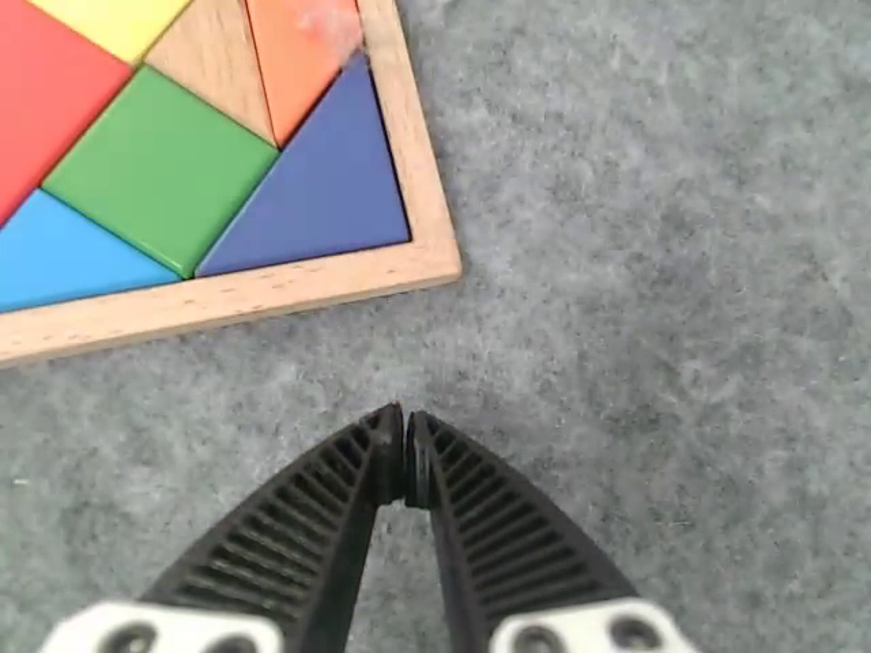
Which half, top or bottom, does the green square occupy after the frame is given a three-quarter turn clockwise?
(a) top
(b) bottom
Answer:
(b) bottom
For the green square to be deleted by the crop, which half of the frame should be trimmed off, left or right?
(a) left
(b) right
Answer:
(a) left
